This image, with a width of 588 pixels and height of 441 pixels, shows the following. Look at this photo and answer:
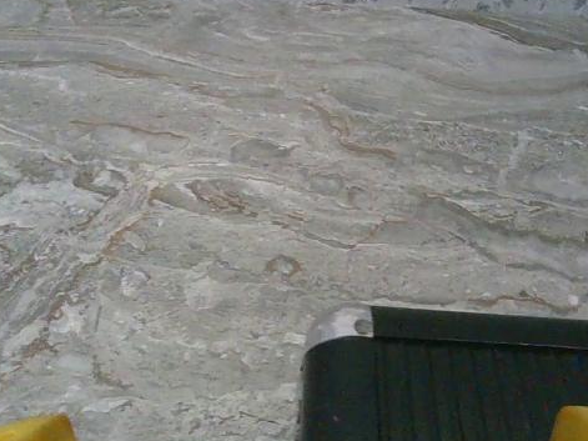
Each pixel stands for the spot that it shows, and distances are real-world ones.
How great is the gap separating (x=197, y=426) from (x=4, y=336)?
84mm

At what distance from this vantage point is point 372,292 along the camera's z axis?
0.201 metres

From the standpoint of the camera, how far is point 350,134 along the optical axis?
276 mm

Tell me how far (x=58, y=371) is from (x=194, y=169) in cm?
11.6

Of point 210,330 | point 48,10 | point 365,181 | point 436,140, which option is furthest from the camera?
point 48,10

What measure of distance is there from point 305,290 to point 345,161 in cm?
8.6

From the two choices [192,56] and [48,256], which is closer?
[48,256]

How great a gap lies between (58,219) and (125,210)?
0.098ft

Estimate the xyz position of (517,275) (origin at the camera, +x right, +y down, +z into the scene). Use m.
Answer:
(0.098, 0.024, 0.209)

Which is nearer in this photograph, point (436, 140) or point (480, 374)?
point (480, 374)

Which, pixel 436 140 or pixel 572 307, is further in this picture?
pixel 436 140

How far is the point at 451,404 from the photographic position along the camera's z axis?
0.099m

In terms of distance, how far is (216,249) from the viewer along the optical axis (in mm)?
215

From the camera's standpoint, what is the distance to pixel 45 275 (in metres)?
0.204

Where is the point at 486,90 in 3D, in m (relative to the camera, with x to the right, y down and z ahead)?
(0.123, -0.083, 0.311)

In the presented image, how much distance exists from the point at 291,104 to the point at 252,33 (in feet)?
0.299

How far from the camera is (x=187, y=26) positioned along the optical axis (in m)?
0.357

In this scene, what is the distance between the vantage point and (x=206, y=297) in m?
0.198

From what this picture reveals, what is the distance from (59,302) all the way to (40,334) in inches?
0.57

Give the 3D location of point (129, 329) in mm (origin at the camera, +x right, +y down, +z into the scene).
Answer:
(-63, 42, 187)

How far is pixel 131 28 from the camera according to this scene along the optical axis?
0.353 meters

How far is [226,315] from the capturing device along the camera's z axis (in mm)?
192

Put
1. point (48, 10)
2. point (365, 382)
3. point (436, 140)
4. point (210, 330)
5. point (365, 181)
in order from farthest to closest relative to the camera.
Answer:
point (48, 10) > point (436, 140) > point (365, 181) > point (210, 330) > point (365, 382)
